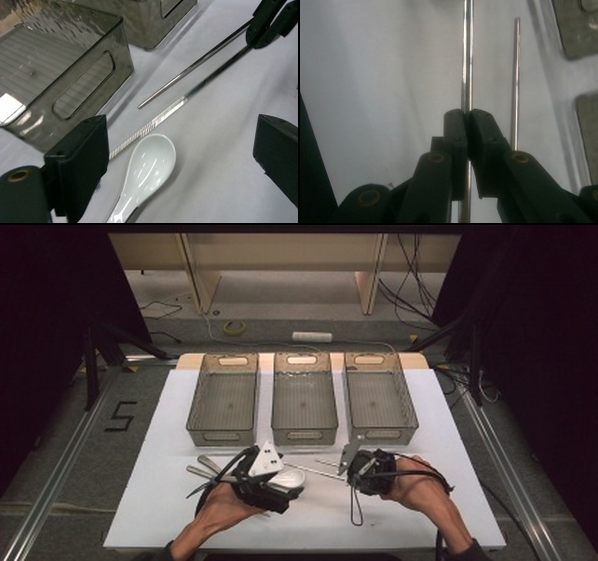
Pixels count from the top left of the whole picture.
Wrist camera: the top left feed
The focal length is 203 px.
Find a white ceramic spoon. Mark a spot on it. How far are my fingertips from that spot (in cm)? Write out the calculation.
Where the fingertips would meet: at (182, 124), depth ~ 11.4 cm
White ceramic spoon: at (148, 169), depth ~ 19.9 cm
Ahead = object depth - fingertip depth = 19.9 - 11.4 = 8.5 cm
Right of the fingertips ~ -2.7 cm
Down from the fingertips ~ 5.0 cm
Distance = sqrt(ahead**2 + right**2 + down**2) = sqrt(8.5**2 + (-2.7)**2 + 5.0**2) = 10.2 cm
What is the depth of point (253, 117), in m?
0.22
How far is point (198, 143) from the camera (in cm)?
21.2
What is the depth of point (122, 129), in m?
0.23
